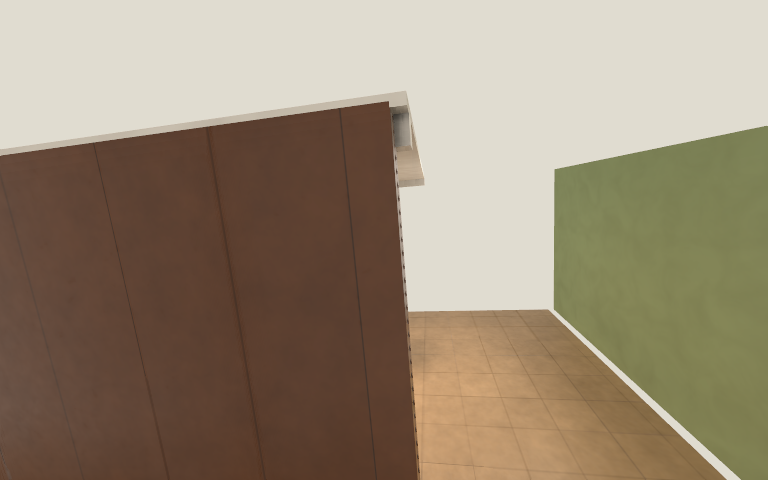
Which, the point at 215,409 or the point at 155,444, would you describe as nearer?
the point at 215,409

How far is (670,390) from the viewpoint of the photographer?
2850mm

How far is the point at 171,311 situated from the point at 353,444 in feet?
2.719

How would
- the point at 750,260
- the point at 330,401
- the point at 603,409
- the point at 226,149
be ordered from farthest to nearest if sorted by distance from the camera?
the point at 603,409, the point at 750,260, the point at 330,401, the point at 226,149

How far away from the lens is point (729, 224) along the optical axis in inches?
86.47

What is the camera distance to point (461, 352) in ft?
14.141

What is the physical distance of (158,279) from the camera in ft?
3.388

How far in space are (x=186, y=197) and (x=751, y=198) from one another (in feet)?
11.518

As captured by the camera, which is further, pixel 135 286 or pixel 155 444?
pixel 155 444

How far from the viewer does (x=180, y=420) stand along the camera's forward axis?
1.122 m

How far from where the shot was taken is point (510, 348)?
4.309 metres

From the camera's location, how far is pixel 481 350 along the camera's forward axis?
4.319 metres

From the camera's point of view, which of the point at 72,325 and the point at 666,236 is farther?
the point at 666,236

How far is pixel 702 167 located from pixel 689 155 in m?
0.175

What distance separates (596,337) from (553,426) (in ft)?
6.335

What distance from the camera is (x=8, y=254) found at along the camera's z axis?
1125 mm

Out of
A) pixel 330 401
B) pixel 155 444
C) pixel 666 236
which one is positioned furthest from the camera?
pixel 666 236

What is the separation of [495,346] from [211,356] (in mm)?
4293

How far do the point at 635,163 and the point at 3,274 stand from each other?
4904mm

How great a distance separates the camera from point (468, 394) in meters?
3.404

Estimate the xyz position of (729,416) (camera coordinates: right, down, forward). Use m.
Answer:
(2.805, 1.433, 2.282)

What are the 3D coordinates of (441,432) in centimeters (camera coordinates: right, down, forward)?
(59.2, 198.2, 289.4)

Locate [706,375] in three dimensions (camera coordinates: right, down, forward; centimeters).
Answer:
(282.0, 118.5, 245.7)
